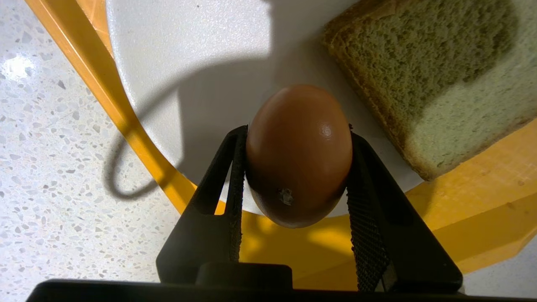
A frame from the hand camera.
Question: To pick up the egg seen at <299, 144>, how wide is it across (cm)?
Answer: Probably around 3.9 centimetres.

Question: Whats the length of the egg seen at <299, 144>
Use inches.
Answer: Maybe 2.2 inches.

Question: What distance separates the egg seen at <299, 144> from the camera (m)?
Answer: Somewhere near 0.091 metres.

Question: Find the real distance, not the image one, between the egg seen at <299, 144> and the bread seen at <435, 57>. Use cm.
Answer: My estimate is 8.0 centimetres.

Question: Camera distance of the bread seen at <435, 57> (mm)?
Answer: Approximately 119 millimetres.

